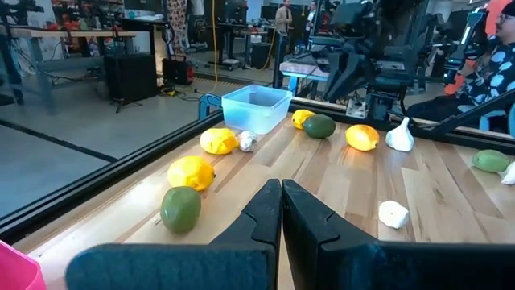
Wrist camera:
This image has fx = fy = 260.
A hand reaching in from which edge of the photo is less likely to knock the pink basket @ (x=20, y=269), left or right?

right

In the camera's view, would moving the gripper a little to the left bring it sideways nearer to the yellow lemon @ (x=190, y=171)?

yes

